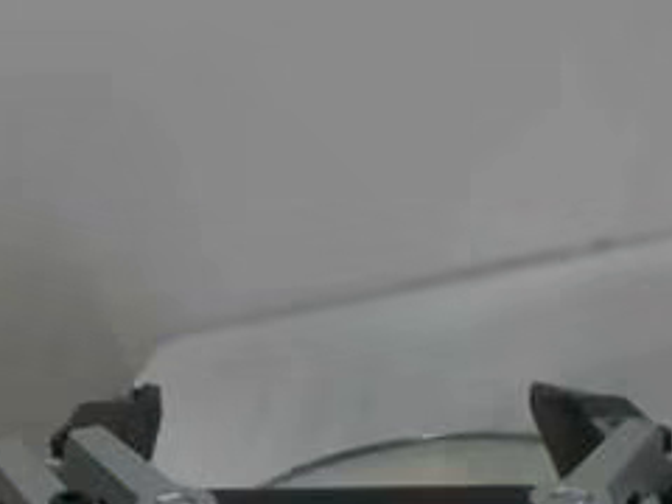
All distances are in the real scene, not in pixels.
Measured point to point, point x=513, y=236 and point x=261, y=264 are 20cm apart.
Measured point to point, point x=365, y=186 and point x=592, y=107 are 17cm apart.
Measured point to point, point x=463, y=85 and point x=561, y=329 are 20cm apart.
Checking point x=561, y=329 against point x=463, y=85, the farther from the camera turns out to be point x=463, y=85.
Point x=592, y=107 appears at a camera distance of 66cm.
